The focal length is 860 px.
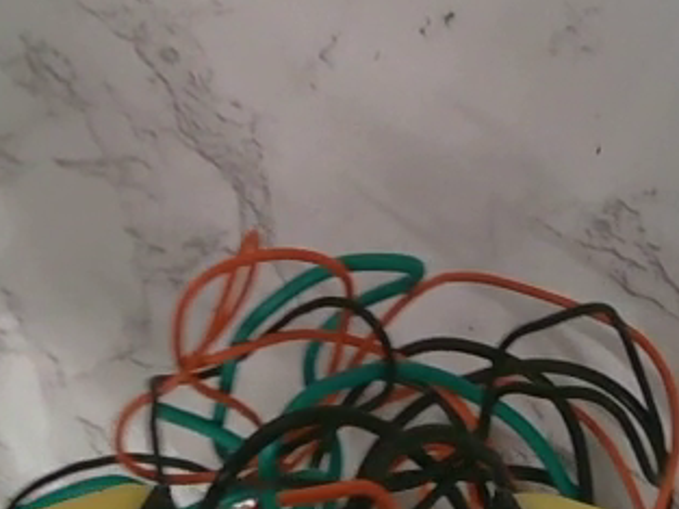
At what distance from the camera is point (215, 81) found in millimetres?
201

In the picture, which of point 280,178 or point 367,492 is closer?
point 367,492

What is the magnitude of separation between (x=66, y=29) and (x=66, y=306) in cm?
7.1

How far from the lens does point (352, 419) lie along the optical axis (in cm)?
17.6

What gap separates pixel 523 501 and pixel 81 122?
0.163 meters

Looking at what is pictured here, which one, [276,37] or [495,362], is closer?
[495,362]

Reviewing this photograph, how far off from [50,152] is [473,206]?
110 millimetres

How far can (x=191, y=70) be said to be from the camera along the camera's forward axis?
20.3 cm

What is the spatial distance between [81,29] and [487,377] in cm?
13.3

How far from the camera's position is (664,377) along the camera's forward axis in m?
0.165

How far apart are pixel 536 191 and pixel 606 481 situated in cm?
5.8

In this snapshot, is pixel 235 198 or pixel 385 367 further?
pixel 235 198

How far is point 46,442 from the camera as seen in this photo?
21.5cm

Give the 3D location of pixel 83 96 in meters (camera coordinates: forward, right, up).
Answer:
(0.214, -0.065, 0.040)

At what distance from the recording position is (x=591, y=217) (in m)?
0.171

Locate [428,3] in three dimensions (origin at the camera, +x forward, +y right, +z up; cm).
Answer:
(18.3, 1.9, 5.5)

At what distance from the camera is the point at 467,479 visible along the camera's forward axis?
0.570 feet

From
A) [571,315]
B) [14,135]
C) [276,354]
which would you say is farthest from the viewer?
[14,135]

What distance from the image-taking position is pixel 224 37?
0.658 feet

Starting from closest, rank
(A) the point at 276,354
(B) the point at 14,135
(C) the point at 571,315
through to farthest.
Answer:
(C) the point at 571,315 → (A) the point at 276,354 → (B) the point at 14,135

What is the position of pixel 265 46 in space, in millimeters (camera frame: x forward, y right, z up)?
(197, -17, 49)

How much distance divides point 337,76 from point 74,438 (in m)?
0.109

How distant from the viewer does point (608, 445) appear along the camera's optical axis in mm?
168
